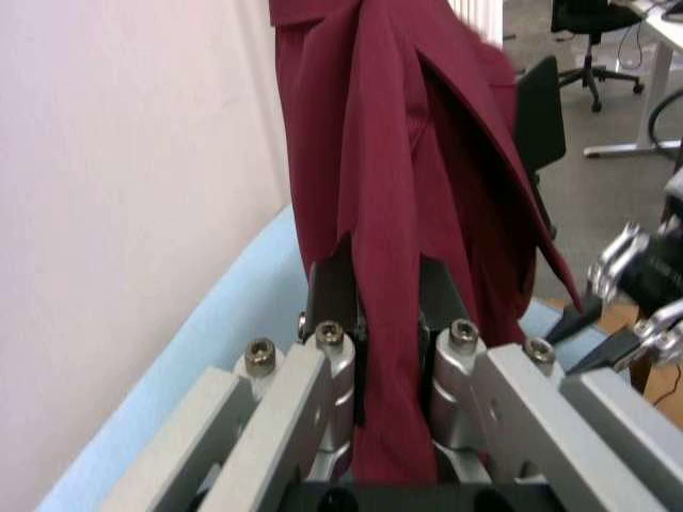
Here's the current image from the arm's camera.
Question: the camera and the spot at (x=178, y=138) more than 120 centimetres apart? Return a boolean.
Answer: false

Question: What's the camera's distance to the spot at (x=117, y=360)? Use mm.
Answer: 521 millimetres

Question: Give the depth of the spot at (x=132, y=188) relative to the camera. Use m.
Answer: 0.526 metres

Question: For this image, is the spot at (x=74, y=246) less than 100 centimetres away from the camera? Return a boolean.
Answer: true

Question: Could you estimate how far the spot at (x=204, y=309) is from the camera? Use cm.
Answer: 56.9 centimetres

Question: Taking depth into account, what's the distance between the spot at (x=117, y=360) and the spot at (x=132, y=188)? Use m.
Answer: 0.197 metres

